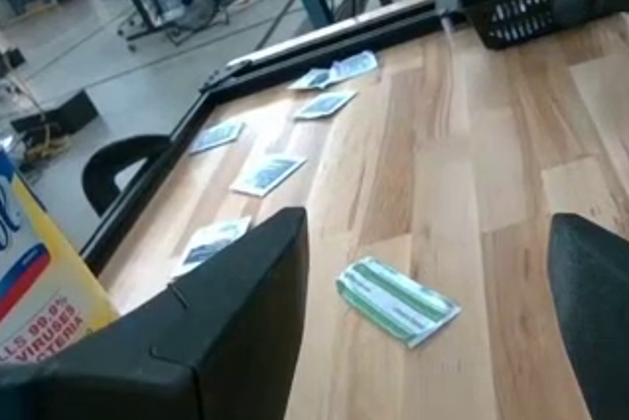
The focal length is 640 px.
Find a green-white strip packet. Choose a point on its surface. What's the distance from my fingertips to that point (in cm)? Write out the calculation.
Where the fingertips would meet: pixel (443, 246), depth: about 11.0 cm
Green-white strip packet: pixel (395, 298), depth: about 36.7 cm
Ahead = object depth - fingertip depth = 36.7 - 11.0 = 25.7 cm
Right of the fingertips: about -0.3 cm
Down from the fingertips: about 7.5 cm
Straight-line distance = sqrt(ahead^2 + right^2 + down^2) = sqrt(25.7^2 + (-0.3)^2 + 7.5^2) = 26.8 cm
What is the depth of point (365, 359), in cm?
33.4
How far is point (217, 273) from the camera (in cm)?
7.8
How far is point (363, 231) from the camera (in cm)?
44.2
